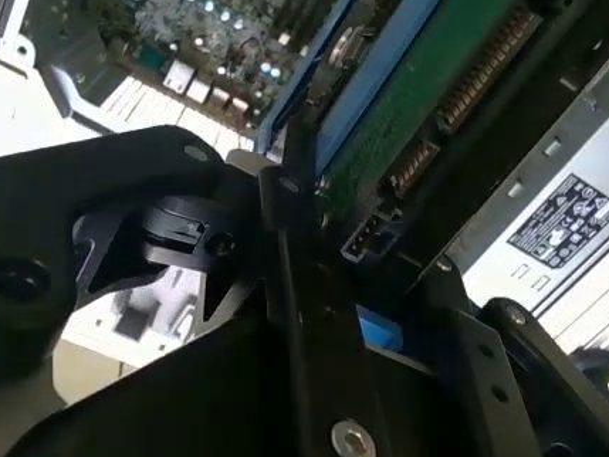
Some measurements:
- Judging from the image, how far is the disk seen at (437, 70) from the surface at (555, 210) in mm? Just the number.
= 299
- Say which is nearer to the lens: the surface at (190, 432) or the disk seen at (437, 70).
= surface at (190, 432)
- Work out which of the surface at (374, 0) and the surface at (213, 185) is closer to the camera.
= surface at (213, 185)
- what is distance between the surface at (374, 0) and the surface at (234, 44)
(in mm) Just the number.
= 323
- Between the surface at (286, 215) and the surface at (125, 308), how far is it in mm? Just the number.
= 586
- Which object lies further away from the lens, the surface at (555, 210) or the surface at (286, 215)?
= surface at (555, 210)
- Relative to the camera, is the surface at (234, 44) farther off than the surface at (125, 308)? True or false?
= false
